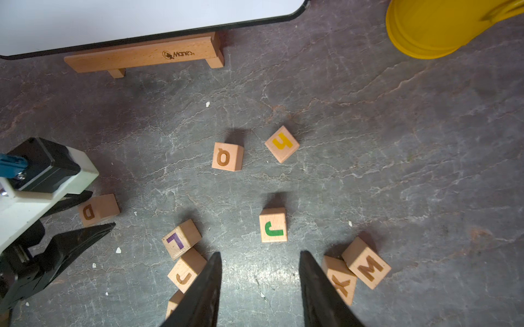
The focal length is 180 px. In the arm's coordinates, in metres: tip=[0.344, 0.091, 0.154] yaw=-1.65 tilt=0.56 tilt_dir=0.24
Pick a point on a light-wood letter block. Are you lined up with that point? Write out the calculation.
Light-wood letter block: pixel (364, 262)
Going straight down, the gripper lands at: (279, 215)
Error right in the picture ≈ 0.089 m
Error up in the picture ≈ -0.042 m
Picture right, in the arm's axes = (cos(yaw), sin(yaw)) = (cos(-1.65), sin(-1.65)) = (-0.079, -0.997)
Picture up, in the arm's axes = (-sin(yaw), cos(yaw)) = (0.997, -0.079)
Move = error right * picture right + error up * picture up = 0.089 * (-0.079, -0.997) + (-0.042) * (0.997, -0.079) = (-0.049, -0.085) m
New position = tip + move = (0.344, 0.091) + (-0.049, -0.085) = (0.295, 0.006) m
Distance to move = sqrt((-0.049)^2 + (-0.085)^2) = 0.098 m
Lined up (within 0.02 m)? 0.098 >= 0.02, so no
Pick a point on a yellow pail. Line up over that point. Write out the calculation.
Yellow pail: pixel (430, 27)
Going straight down, the gripper lands at: (279, 215)
Error right in the picture ≈ 0.148 m
Error up in the picture ≈ 0.176 m
Picture right, in the arm's axes = (cos(yaw), sin(yaw)) = (cos(-1.65), sin(-1.65)) = (-0.079, -0.997)
Picture up, in the arm's axes = (-sin(yaw), cos(yaw)) = (0.997, -0.079)
Move = error right * picture right + error up * picture up = 0.148 * (-0.079, -0.997) + 0.176 * (0.997, -0.079) = (0.164, -0.161) m
New position = tip + move = (0.344, 0.091) + (0.164, -0.161) = (0.508, -0.070) m
Distance to move = sqrt(0.164^2 + (-0.161)^2) = 0.230 m
Lined up to begin with (within 0.02 m)? 0.230 >= 0.02, so no
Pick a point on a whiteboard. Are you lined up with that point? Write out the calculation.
Whiteboard: pixel (50, 26)
Going straight down, the gripper lands at: (279, 215)
Error right in the picture ≈ -0.255 m
Error up in the picture ≈ 0.198 m
Picture right, in the arm's axes = (cos(yaw), sin(yaw)) = (cos(-1.65), sin(-1.65)) = (-0.079, -0.997)
Picture up, in the arm's axes = (-sin(yaw), cos(yaw)) = (0.997, -0.079)
Move = error right * picture right + error up * picture up = -0.255 * (-0.079, -0.997) + 0.198 * (0.997, -0.079) = (0.218, 0.239) m
New position = tip + move = (0.344, 0.091) + (0.218, 0.239) = (0.562, 0.330) m
Distance to move = sqrt(0.218^2 + 0.239^2) = 0.323 m
Lined up (within 0.02 m)? 0.323 >= 0.02, so no
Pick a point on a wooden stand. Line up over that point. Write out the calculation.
Wooden stand: pixel (197, 47)
Going straight down, the gripper lands at: (279, 215)
Error right in the picture ≈ -0.085 m
Error up in the picture ≈ 0.171 m
Picture right, in the arm's axes = (cos(yaw), sin(yaw)) = (cos(-1.65), sin(-1.65)) = (-0.079, -0.997)
Picture up, in the arm's axes = (-sin(yaw), cos(yaw)) = (0.997, -0.079)
Move = error right * picture right + error up * picture up = -0.085 * (-0.079, -0.997) + 0.171 * (0.997, -0.079) = (0.177, 0.071) m
New position = tip + move = (0.344, 0.091) + (0.177, 0.071) = (0.521, 0.162) m
Distance to move = sqrt(0.177^2 + 0.071^2) = 0.191 m
Lined up to begin with (within 0.02 m)? 0.191 >= 0.02, so no
